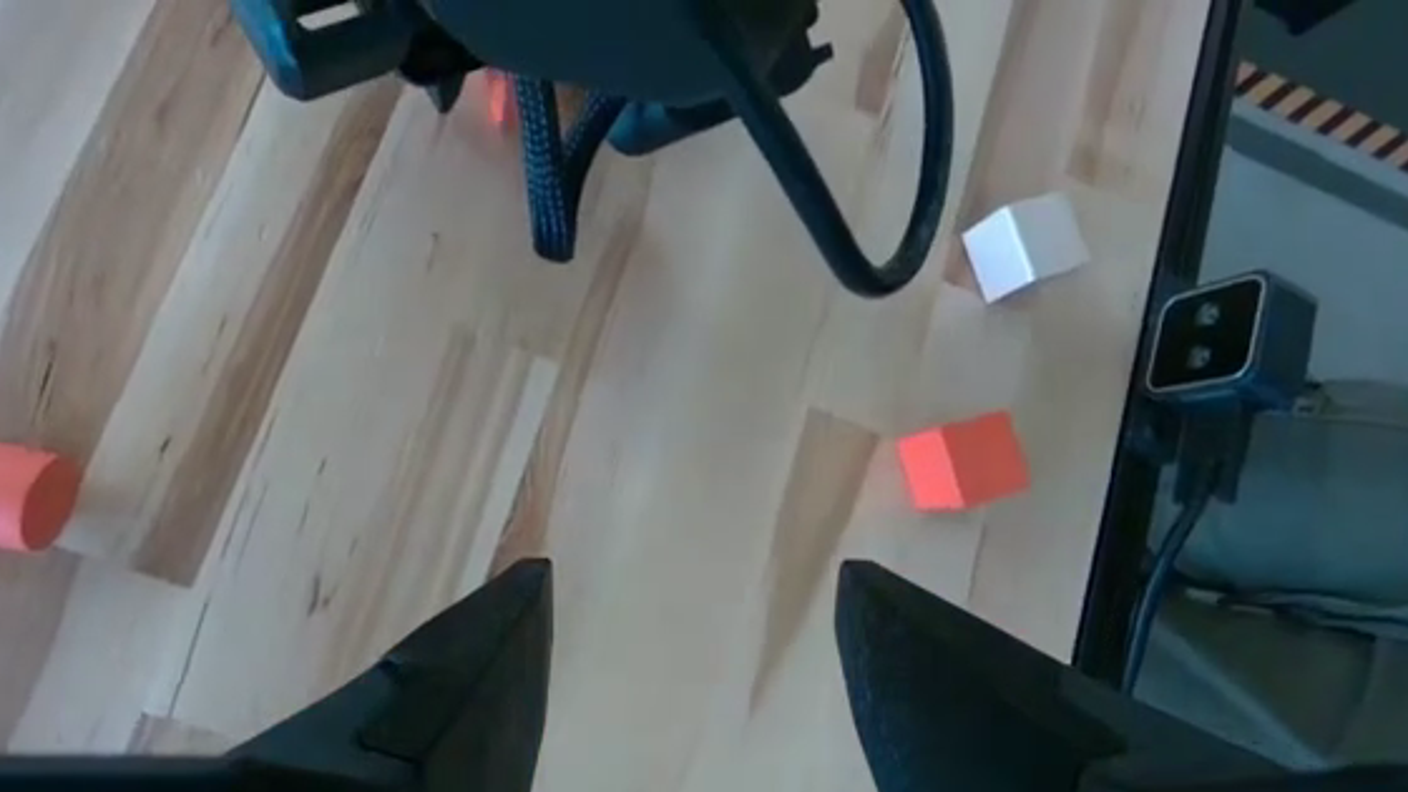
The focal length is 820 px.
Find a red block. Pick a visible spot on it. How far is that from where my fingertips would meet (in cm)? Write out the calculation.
Where the fingertips would meet: at (710, 601), depth ≈ 11.0 cm
Red block: at (961, 456), depth ≈ 28.7 cm
Forward = object depth − fingertip depth = 28.7 − 11.0 = 17.7 cm
Right of the fingertips ≈ 10.5 cm
Down from the fingertips ≈ -2.0 cm
Straight-line distance = √(forward² + right² + down²) = √(17.7² + 10.5² + (-2.0)²) = 20.7 cm
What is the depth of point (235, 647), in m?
0.26
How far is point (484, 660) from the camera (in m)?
0.07
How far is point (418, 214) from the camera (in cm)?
29.2
